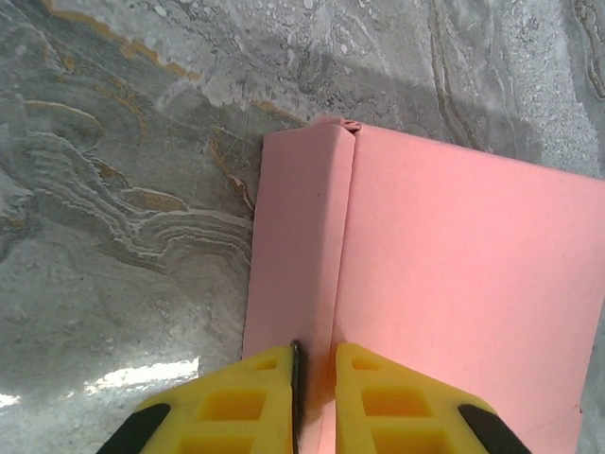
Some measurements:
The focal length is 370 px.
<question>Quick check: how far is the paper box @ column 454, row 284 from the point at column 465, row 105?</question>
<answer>approx 9 cm</answer>
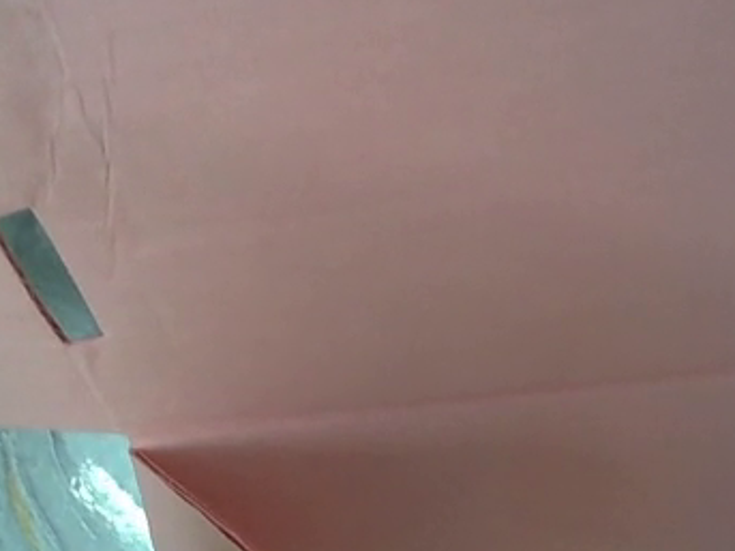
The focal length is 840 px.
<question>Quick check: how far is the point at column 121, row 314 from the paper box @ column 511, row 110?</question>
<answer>approx 5 cm</answer>
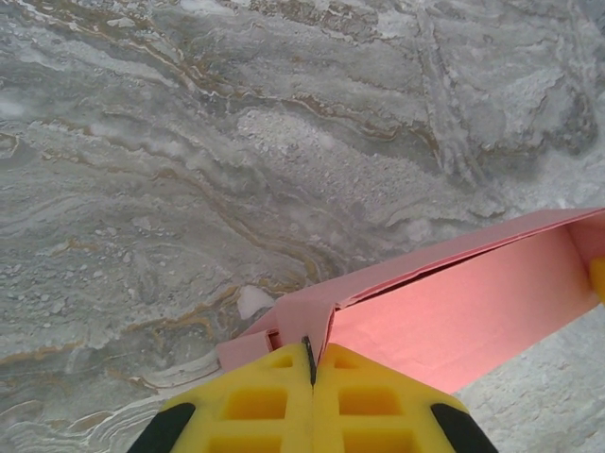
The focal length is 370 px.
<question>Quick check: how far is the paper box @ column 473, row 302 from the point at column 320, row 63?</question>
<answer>approx 22 cm</answer>
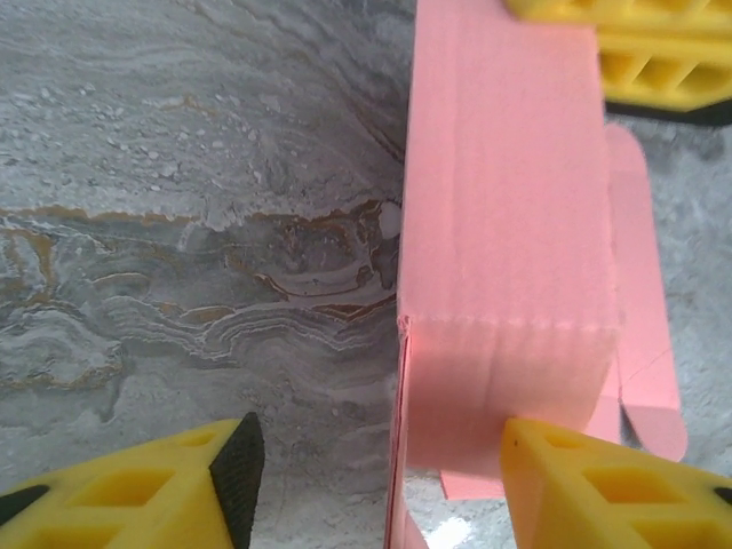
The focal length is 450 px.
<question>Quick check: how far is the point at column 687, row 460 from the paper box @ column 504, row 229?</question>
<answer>approx 26 cm</answer>
